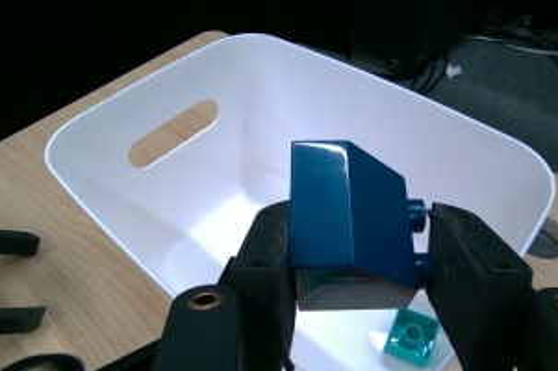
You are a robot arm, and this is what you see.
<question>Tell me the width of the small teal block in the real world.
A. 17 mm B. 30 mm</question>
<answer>B</answer>
